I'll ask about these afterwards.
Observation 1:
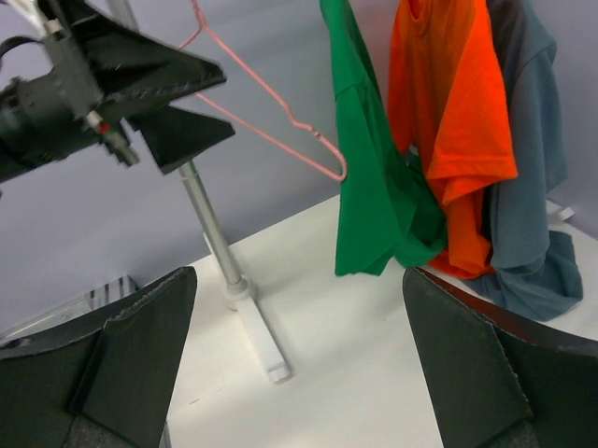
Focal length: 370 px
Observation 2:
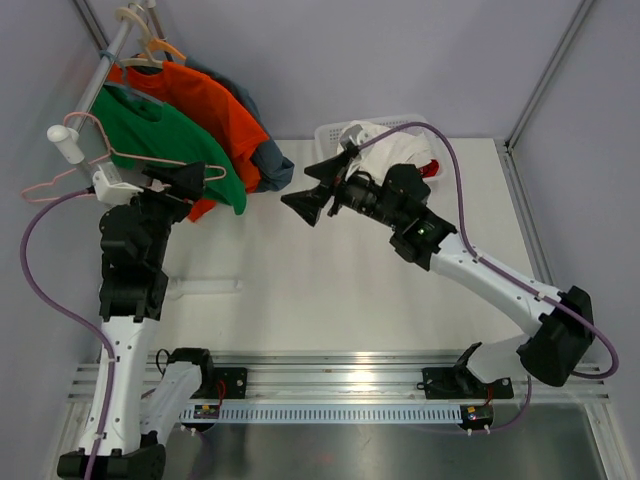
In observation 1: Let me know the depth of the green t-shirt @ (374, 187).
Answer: 0.356 m
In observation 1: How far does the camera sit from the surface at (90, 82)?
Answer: 0.217 m
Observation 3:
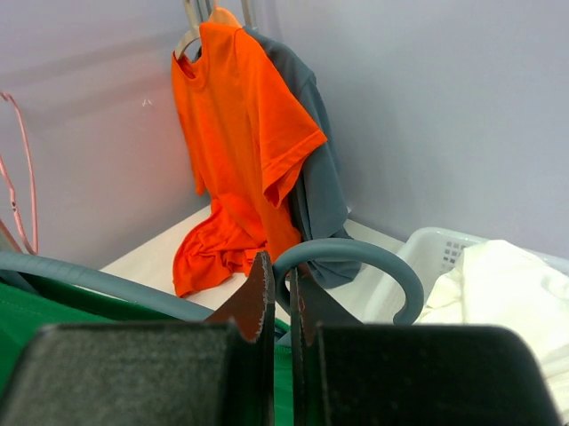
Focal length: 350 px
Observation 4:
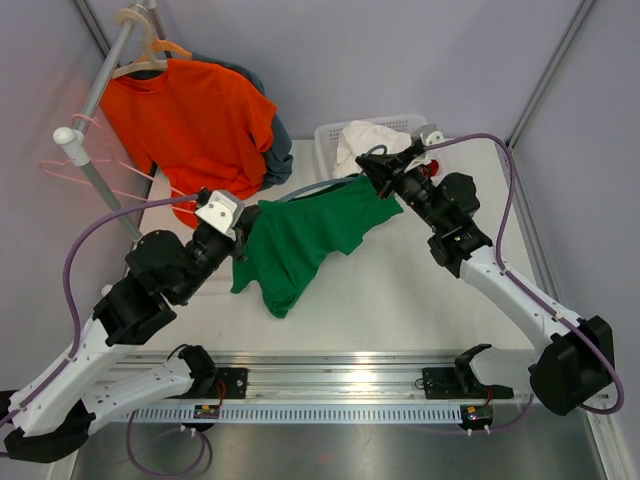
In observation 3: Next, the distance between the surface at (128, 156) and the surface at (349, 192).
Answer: 0.480 m
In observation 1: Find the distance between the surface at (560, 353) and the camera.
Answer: 0.062 m
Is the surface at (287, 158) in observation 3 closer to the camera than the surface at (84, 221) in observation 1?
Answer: Yes
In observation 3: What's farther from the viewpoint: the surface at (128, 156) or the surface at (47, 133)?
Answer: The surface at (128, 156)
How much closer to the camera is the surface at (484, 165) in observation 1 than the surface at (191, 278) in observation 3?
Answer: 0.322 m
